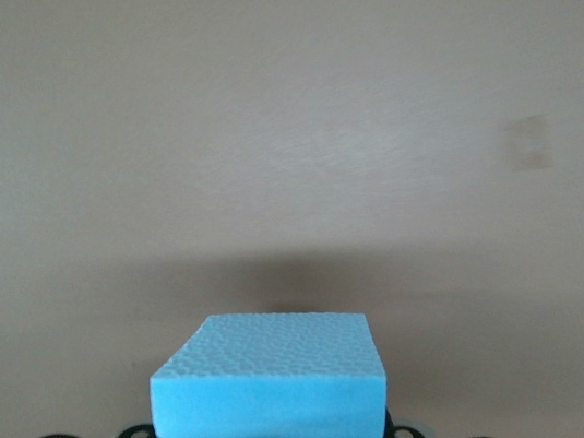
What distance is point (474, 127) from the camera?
21.8 cm

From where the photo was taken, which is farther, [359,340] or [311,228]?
[311,228]

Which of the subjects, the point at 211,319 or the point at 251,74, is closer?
the point at 211,319

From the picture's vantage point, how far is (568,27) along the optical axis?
8.36 inches

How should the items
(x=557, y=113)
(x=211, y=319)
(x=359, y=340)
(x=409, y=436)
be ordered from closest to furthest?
(x=409, y=436) < (x=359, y=340) < (x=211, y=319) < (x=557, y=113)

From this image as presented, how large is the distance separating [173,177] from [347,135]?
0.312 feet

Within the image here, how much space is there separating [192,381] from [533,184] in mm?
197

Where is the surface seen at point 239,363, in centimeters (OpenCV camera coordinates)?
(-1.4, 4.0, 11.6)

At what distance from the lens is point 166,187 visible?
23.0cm

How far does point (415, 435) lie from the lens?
0.11 meters

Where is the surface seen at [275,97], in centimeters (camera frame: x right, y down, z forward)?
(-0.8, -6.3, 22.4)

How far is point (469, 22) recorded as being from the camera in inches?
8.48

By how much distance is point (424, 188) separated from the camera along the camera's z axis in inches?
8.69

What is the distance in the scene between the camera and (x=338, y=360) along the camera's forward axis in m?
0.12

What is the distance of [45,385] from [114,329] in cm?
5.2

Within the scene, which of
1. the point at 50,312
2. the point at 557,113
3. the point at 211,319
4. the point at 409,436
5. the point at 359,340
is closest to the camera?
the point at 409,436

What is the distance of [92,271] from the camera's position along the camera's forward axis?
235 mm

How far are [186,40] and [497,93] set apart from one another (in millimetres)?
164

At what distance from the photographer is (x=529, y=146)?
0.709 feet

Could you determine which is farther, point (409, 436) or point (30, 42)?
point (30, 42)

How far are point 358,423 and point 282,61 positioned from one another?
179mm

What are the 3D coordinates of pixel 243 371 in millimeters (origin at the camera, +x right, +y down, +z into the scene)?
(-13, 40, 110)
